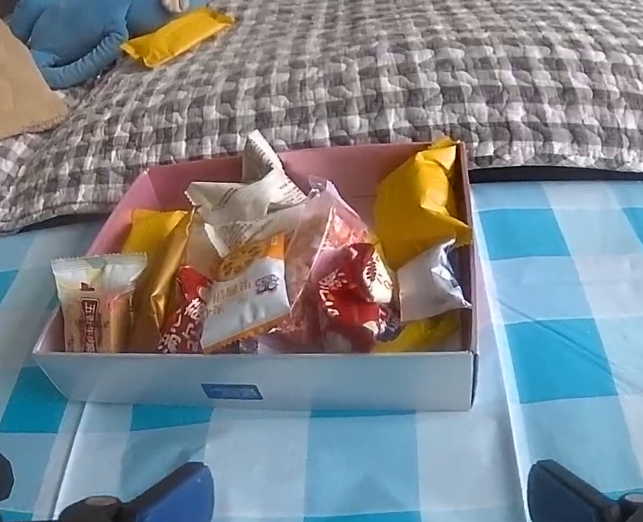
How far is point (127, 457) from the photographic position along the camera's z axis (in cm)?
29.6

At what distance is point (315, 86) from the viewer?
1.539 feet

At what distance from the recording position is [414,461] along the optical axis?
261mm

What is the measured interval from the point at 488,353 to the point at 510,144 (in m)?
0.188

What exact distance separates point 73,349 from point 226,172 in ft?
0.611

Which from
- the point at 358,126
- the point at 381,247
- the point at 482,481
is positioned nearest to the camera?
the point at 482,481

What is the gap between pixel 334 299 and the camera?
0.916 feet

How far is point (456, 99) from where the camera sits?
1.410 ft

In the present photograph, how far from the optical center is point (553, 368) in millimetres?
286

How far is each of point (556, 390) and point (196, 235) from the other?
0.233m

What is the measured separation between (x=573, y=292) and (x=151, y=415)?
26.6cm

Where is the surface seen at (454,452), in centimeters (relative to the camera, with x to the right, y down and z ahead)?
(6.4, 9.3, 26.0)

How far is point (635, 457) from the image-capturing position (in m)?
0.236

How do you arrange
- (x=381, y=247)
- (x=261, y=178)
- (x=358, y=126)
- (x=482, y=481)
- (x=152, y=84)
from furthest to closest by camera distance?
(x=152, y=84), (x=358, y=126), (x=261, y=178), (x=381, y=247), (x=482, y=481)

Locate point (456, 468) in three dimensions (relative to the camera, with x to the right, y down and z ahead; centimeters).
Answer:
(6.4, 9.9, 25.3)

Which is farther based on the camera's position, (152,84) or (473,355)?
(152,84)

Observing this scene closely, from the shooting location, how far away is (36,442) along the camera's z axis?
316 mm

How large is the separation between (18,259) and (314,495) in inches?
14.58

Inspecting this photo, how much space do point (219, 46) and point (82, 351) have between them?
44.1cm

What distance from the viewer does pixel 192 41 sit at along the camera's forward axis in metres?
0.634

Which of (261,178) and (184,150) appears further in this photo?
(184,150)

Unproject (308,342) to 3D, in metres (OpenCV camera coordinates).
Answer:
(-0.007, 0.041, 0.287)

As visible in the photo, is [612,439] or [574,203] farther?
[574,203]
